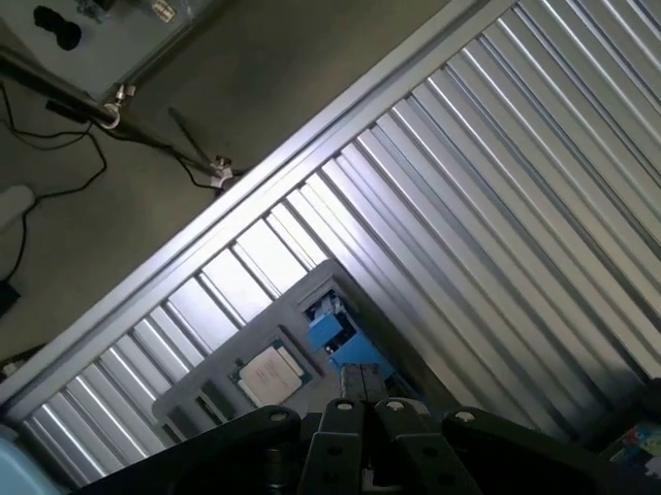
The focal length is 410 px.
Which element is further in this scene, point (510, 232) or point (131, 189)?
point (131, 189)

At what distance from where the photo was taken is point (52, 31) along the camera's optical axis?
3.344 feet

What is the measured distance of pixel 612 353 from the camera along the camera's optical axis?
34.8 centimetres

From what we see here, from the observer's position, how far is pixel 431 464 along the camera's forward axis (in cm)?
7.8

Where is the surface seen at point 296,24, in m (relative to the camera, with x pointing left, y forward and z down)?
(0.095, 1.158, -0.656)

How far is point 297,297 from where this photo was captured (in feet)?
1.14

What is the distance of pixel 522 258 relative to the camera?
1.144ft

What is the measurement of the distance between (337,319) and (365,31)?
1.17m

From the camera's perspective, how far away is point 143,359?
0.35 meters

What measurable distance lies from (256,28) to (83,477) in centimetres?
116.8

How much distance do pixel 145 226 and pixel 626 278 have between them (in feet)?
3.77

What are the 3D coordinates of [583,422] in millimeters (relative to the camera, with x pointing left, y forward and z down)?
(-220, 350, 148)

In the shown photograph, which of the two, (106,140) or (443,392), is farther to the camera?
(106,140)

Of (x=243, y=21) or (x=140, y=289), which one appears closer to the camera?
(x=140, y=289)

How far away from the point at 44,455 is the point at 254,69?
1.07 metres

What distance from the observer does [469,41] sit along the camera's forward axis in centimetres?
35.0

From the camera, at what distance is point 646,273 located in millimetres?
346

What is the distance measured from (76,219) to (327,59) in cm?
86.4

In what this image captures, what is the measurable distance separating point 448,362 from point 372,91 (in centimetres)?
24.4

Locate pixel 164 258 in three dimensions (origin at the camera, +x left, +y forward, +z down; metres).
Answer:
(0.143, 0.351, 0.005)

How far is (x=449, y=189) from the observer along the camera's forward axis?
349mm
